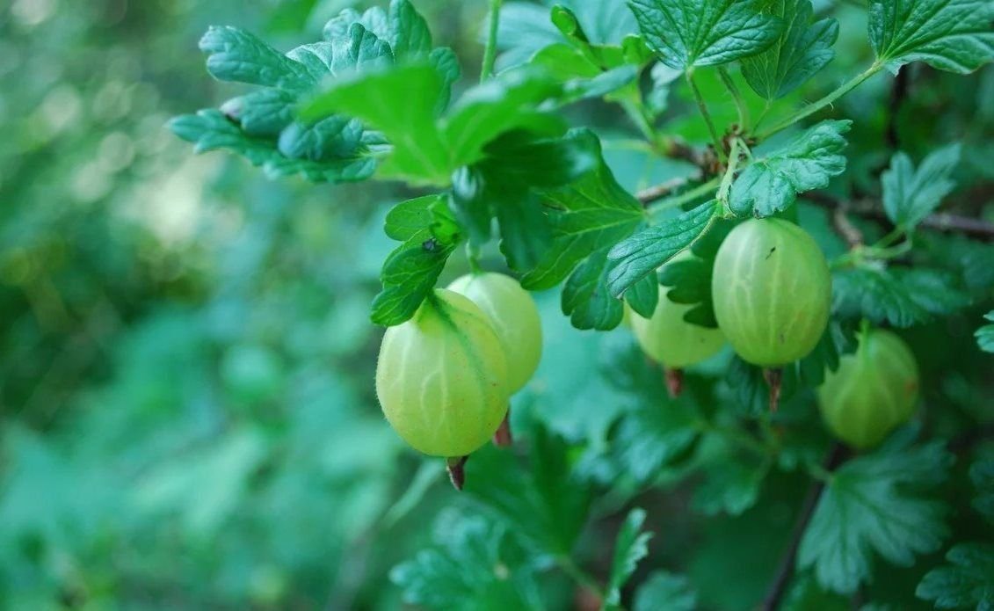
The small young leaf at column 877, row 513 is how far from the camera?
Depth: 0.198 metres.
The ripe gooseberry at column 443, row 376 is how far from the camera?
Depth: 0.158 metres.
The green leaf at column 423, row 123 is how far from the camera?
Depth: 0.138 metres.
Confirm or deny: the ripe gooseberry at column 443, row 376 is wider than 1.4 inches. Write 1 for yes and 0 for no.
0
